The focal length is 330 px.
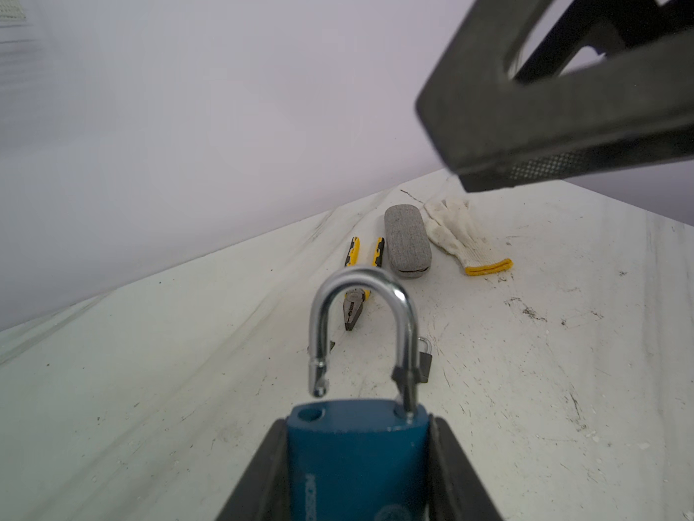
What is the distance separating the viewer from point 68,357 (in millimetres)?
424

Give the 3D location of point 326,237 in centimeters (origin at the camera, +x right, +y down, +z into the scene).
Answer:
(-3.3, -3.7, 56.9)

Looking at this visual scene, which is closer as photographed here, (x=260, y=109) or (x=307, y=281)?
(x=307, y=281)

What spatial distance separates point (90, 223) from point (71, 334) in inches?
5.76

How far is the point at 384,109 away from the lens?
0.633 metres

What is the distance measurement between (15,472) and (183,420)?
144 mm

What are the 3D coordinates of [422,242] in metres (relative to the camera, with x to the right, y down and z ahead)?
(0.109, -0.025, 0.473)

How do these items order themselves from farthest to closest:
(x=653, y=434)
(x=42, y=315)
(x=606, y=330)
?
(x=42, y=315)
(x=606, y=330)
(x=653, y=434)

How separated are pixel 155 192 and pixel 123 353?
0.741 ft

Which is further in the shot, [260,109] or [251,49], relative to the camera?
[260,109]

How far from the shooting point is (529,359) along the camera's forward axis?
0.350m

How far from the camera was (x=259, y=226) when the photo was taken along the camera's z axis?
62.0cm

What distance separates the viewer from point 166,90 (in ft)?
1.526

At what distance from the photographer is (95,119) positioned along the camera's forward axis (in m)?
0.446

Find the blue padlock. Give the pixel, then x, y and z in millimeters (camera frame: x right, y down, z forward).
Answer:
[357, 472], at (3, 48, 83)

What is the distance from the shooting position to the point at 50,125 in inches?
16.91

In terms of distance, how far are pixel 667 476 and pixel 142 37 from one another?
68.4cm

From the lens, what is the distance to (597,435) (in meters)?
0.284
